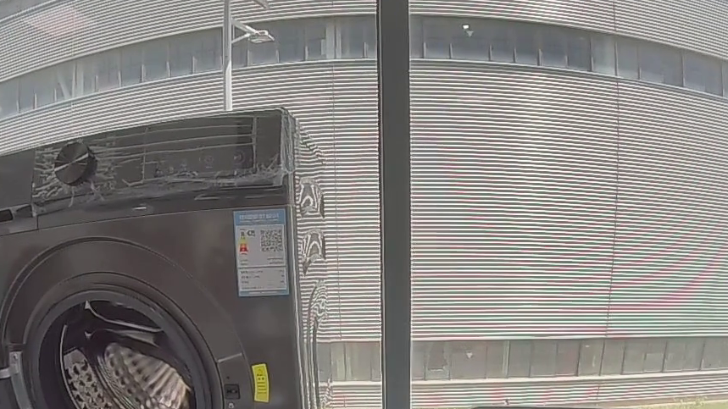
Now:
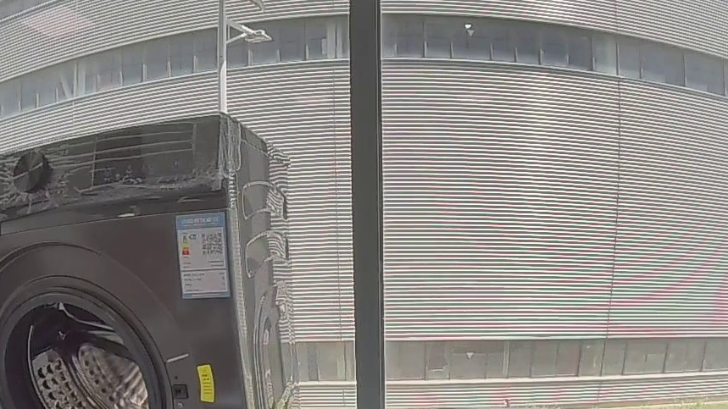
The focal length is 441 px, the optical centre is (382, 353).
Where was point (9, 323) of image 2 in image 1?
[45, 322]
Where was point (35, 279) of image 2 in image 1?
[73, 276]
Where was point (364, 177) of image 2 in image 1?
[388, 176]
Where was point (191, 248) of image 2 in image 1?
[248, 245]
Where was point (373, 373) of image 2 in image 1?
[400, 373]
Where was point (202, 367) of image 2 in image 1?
[257, 367]
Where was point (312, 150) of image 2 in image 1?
[339, 149]
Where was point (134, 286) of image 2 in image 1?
[185, 283]
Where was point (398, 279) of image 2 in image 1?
[424, 279]
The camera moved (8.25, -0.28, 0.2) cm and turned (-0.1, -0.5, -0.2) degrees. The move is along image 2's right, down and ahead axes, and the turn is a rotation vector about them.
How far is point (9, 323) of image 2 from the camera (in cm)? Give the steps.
In image 1: (45, 322)
Lens distortion: too large to triangulate
Estimated depth: about 56.4 cm
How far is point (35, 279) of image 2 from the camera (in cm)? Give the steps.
In image 1: (73, 276)
Lens distortion: too large to triangulate
Estimated depth: about 54.7 cm
